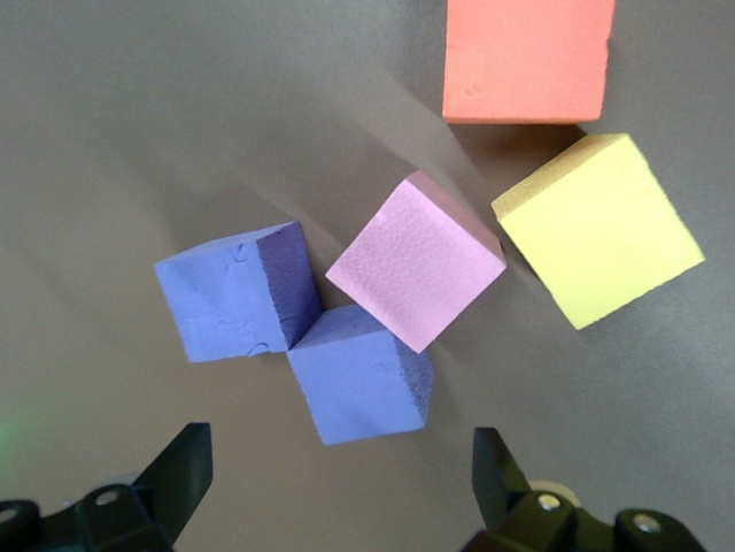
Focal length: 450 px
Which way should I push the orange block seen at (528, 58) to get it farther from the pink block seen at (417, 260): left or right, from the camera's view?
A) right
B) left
A

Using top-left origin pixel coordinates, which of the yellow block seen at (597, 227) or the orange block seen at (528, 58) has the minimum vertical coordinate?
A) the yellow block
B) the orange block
B

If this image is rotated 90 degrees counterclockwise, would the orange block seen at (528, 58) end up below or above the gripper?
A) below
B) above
B

